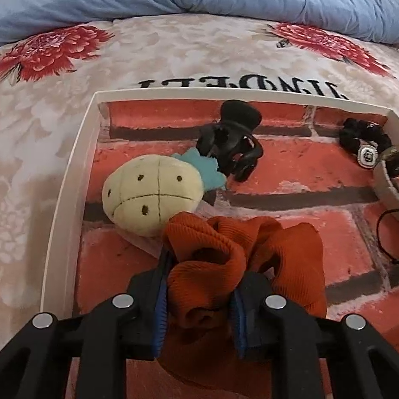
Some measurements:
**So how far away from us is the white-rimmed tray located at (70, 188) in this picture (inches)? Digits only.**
5.8

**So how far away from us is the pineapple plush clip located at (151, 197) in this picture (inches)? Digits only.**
5.1

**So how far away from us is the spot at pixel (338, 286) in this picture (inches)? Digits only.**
5.8

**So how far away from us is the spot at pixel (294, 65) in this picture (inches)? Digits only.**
13.4

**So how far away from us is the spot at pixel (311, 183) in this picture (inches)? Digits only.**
7.9

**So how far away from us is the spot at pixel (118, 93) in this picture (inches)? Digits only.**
8.2

